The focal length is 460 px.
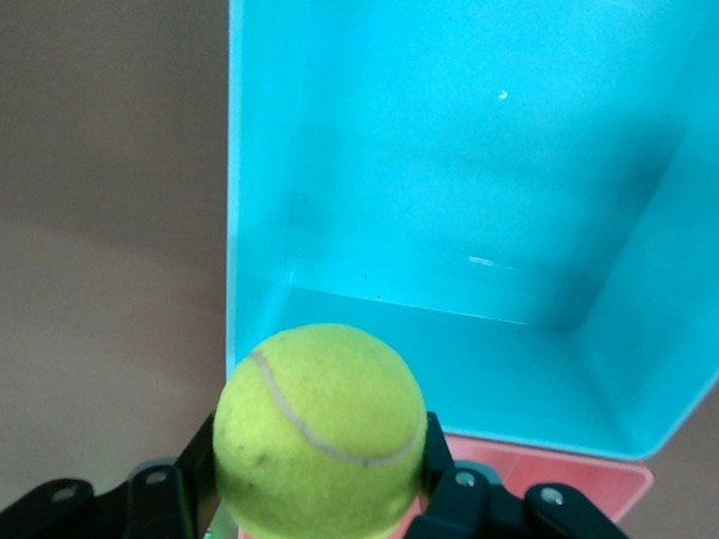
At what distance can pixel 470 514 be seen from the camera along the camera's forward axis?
10.0 centimetres

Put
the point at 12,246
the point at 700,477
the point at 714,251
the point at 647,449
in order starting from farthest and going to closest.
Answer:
the point at 700,477 > the point at 12,246 > the point at 647,449 > the point at 714,251

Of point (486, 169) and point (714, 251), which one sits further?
point (486, 169)

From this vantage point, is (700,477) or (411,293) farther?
(700,477)

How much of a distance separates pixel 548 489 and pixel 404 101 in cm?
22.0

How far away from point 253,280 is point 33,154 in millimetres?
177

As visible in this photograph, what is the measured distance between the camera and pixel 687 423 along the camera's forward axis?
1.352ft

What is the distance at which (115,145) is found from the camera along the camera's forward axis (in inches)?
11.16

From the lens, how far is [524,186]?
29.4cm

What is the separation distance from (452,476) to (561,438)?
183mm

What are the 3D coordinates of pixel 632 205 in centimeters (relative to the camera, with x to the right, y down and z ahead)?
(17.3, -4.0, 29.0)

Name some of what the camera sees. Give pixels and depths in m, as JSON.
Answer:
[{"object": "blue bin", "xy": [449, 194], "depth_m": 0.297}, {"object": "pink bin", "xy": [544, 469], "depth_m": 0.366}, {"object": "yellow-green tennis ball", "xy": [321, 436], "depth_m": 0.118}]

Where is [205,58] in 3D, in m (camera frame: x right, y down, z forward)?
(-0.087, -0.119, 0.256)

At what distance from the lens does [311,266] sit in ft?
1.078

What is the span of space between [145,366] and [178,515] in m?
0.324

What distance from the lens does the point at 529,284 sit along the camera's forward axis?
13.07 inches

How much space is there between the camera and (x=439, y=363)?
0.982ft

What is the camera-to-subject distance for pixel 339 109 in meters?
0.270
